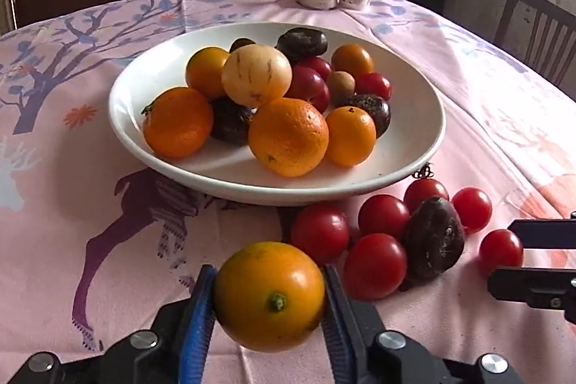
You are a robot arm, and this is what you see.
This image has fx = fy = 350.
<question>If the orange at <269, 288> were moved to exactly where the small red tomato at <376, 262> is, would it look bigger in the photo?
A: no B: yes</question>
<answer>A</answer>
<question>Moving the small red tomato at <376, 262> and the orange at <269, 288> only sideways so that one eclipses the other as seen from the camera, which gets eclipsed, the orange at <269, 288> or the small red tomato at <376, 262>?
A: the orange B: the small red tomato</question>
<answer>B</answer>
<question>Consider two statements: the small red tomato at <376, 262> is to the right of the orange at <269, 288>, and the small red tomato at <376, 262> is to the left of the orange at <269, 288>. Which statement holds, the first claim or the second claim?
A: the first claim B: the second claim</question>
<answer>A</answer>
